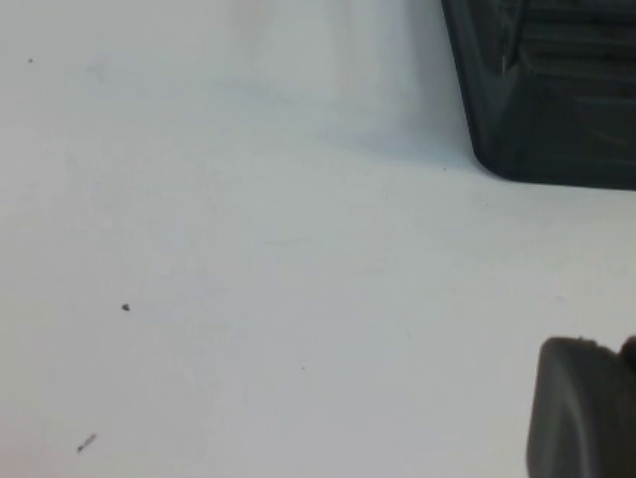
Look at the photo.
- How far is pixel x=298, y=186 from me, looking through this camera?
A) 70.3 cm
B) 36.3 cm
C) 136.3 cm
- B
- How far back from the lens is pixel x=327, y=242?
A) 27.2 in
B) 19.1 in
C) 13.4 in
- C
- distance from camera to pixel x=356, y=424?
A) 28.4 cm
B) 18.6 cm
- A
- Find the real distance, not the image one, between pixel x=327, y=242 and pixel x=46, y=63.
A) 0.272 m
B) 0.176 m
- B
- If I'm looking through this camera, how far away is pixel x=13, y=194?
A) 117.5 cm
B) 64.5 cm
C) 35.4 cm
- C
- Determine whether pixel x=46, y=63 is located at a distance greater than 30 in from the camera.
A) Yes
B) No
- B
